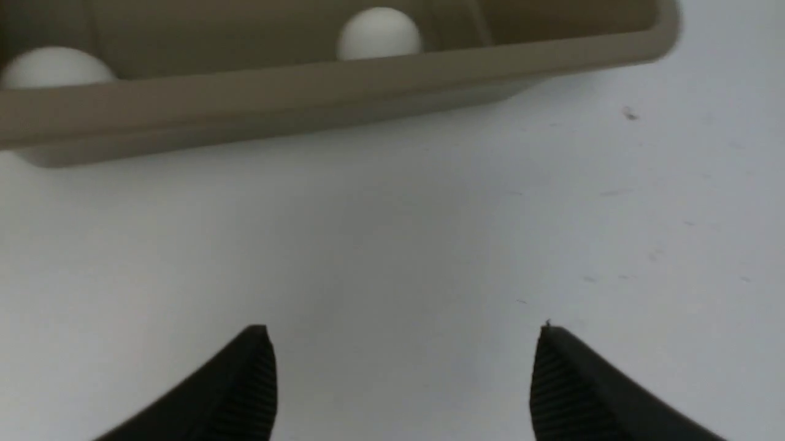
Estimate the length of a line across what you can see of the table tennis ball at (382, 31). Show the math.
Real size ≈ 3.4 cm
Edge pixels: (340, 35), (417, 29)
Size in pixels = √((417 - 340)² + (35 - 29)²) = 77 px
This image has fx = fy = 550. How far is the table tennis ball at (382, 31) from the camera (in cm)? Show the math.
Distance = focal length × real size / size in pixels = 550 × 3.4 / 77 = 24.3 cm
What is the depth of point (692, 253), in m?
0.353
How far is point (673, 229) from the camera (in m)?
0.351
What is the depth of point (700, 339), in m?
0.335
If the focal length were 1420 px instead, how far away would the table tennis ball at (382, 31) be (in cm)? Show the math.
Distance = focal length × real size / size in pixels = 1420 × 3.4 / 77 = 62.7 cm
